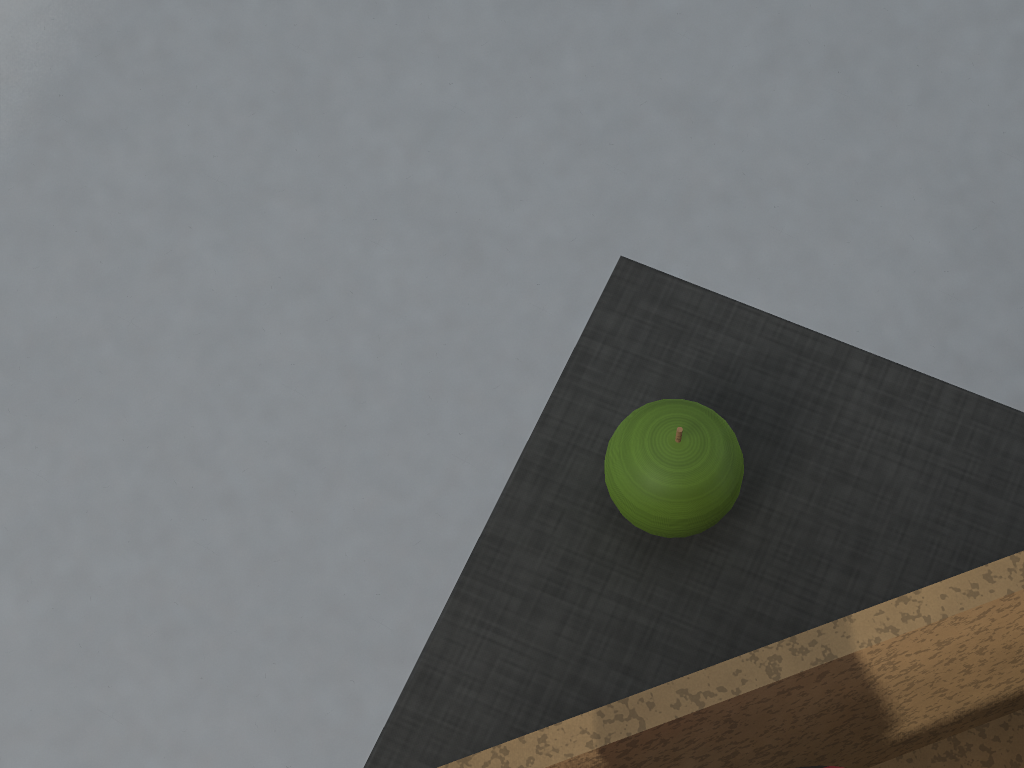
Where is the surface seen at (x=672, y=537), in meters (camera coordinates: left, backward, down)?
(-0.069, -0.962, 0.066)

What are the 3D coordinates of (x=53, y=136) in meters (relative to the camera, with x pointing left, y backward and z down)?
(0.390, -1.906, -0.211)

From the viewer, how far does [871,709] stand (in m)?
0.85

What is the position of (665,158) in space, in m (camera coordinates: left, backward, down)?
(-0.130, -1.896, -0.191)

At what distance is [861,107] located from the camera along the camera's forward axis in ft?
6.30

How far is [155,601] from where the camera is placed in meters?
1.71

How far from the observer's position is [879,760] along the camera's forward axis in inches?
36.44

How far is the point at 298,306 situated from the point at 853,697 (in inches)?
41.85

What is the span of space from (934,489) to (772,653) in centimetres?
24.1

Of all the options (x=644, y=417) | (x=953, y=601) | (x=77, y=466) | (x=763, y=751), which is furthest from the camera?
(x=77, y=466)

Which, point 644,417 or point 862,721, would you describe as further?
point 644,417

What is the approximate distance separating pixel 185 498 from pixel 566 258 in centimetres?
37.1

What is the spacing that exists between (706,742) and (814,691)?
4.3 cm

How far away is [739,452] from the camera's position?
95.6 cm

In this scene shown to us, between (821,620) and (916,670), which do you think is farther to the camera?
(821,620)

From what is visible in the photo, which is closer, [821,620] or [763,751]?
[763,751]

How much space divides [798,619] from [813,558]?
30 mm

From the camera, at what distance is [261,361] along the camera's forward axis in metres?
1.81

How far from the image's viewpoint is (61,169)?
1.89 meters

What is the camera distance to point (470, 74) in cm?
193.5

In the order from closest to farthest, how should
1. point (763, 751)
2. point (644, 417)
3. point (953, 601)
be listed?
1. point (953, 601)
2. point (763, 751)
3. point (644, 417)

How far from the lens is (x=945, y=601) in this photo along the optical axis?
2.575 feet

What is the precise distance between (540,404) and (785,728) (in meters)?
0.97
